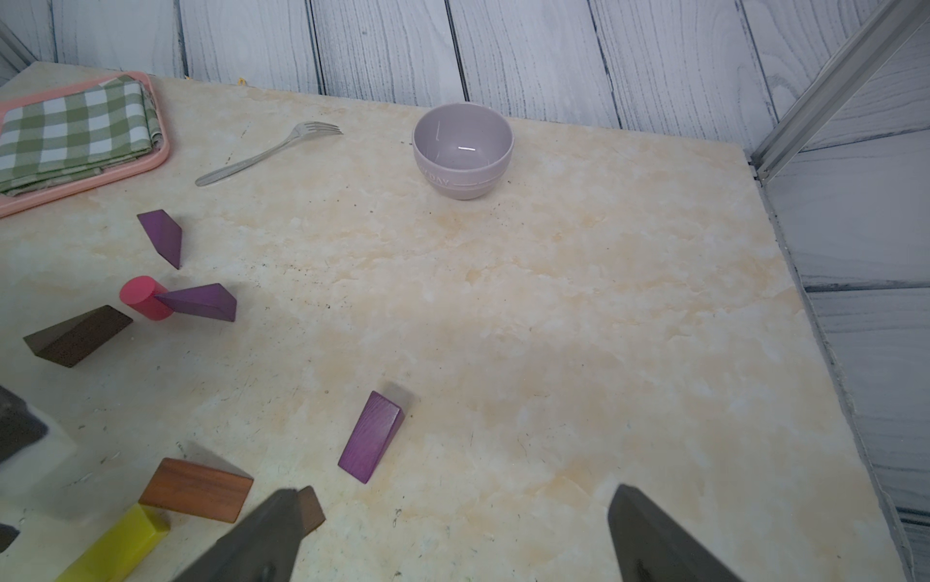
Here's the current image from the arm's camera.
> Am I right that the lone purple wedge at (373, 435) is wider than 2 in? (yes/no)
no
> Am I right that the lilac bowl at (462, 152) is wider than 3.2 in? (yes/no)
yes
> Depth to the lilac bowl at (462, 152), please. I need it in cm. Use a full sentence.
The z-distance from the camera to the lilac bowl at (462, 152) is 40.4 cm.
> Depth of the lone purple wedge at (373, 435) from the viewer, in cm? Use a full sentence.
The distance between the lens and the lone purple wedge at (373, 435) is 26.4 cm.
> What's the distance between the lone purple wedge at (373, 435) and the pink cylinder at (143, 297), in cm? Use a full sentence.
A straight line from the lone purple wedge at (373, 435) to the pink cylinder at (143, 297) would be 24.7 cm long.
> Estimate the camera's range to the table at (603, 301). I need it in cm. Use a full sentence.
The distance from the camera to the table at (603, 301) is 34.1 cm.
